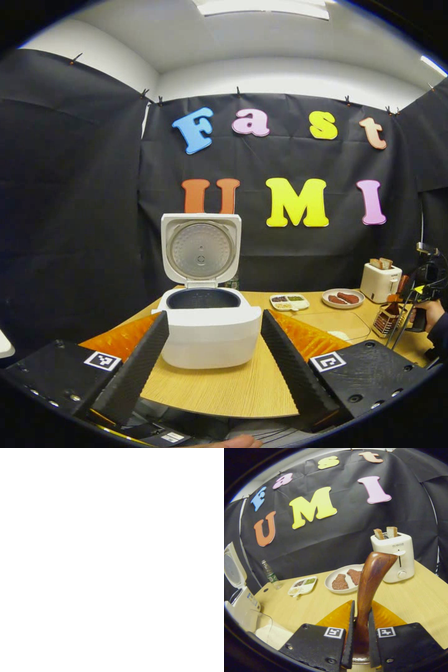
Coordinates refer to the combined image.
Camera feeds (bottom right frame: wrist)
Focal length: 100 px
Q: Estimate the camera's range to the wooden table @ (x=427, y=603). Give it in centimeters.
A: 14.2 cm
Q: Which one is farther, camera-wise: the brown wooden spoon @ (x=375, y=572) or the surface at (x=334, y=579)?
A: the surface at (x=334, y=579)
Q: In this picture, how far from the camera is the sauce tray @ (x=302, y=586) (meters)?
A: 0.480 m
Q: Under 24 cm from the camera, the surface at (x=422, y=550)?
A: no
